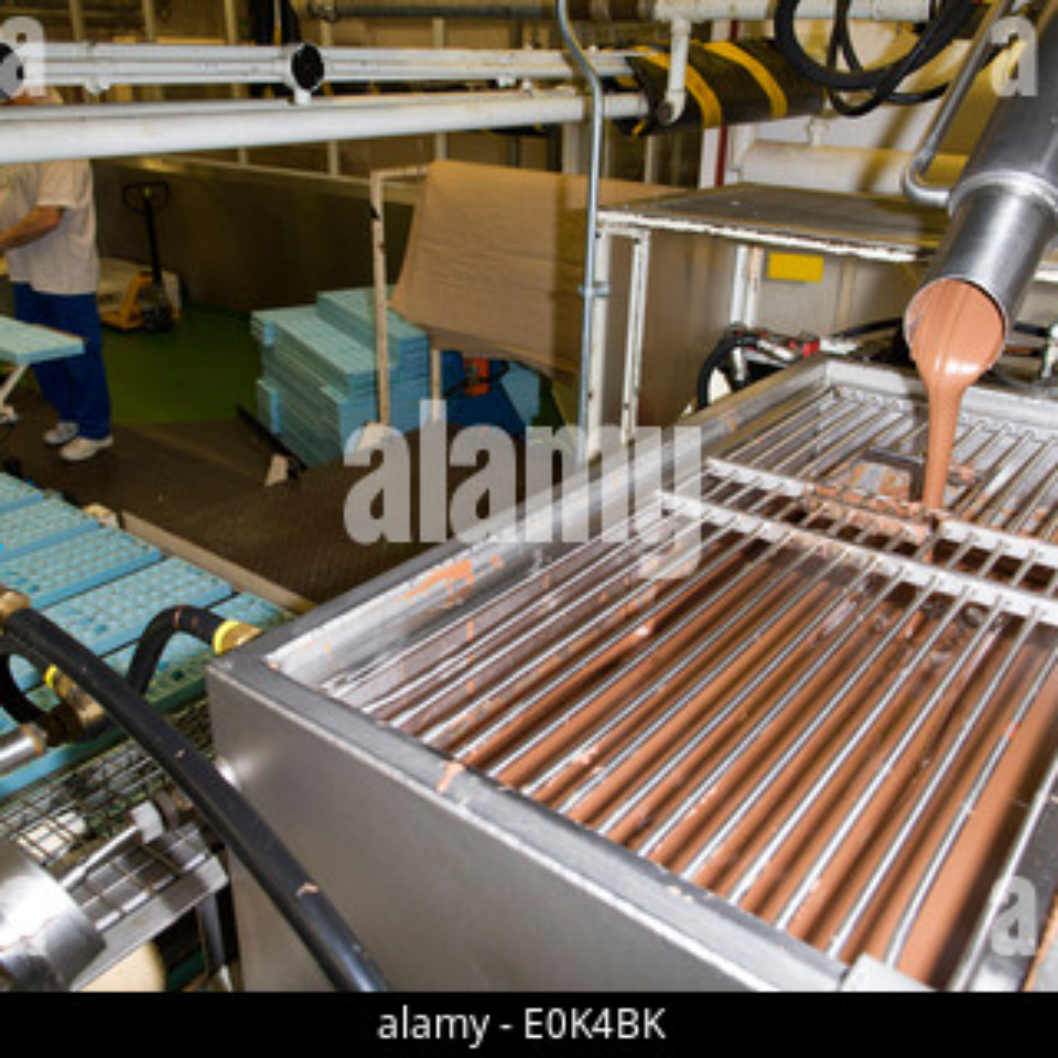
What's the camera-distance offset of point 768,157 beyond point 371,874?
Answer: Point 768,157 is farther by 1.85 meters.
For my depth test, please say which of point 77,434 and point 299,732 is the farther object.
Answer: It would be point 77,434.
I want to know how far the factory worker in white seen at 54,285 is from the camera.
Answer: Estimated at 4.36 meters.
